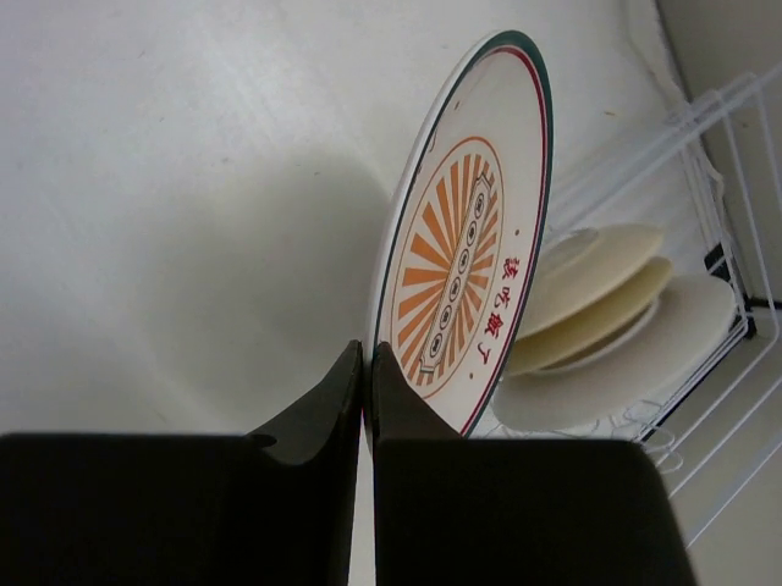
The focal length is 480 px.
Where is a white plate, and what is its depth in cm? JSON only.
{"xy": [688, 326], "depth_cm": 28.2}
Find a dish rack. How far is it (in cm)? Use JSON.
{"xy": [666, 149], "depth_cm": 47.2}
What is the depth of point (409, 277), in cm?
17.4
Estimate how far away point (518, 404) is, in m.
0.321
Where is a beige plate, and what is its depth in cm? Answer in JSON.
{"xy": [539, 350], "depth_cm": 30.0}
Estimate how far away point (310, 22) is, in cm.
32.6
